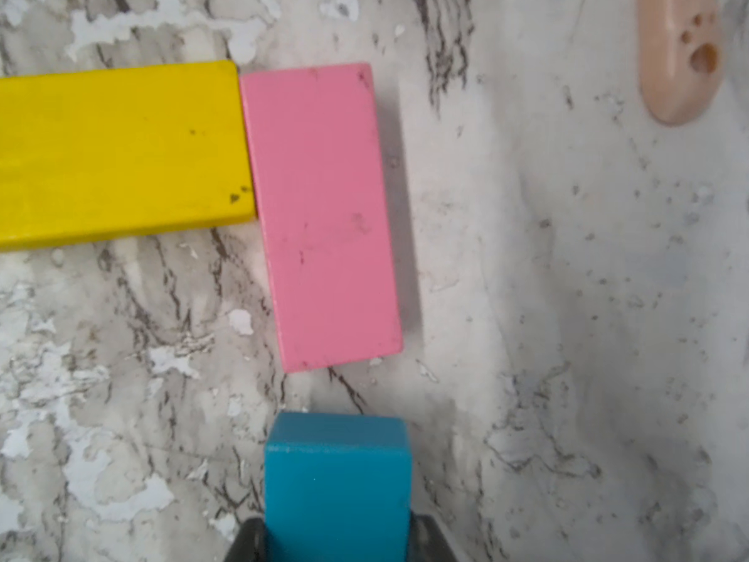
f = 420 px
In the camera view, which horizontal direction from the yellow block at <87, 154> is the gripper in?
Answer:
right
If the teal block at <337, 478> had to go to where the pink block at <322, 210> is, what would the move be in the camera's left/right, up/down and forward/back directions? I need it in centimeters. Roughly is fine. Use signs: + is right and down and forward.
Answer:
(0, -5, 1)
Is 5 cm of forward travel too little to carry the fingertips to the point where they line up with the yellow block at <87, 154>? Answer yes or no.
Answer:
no
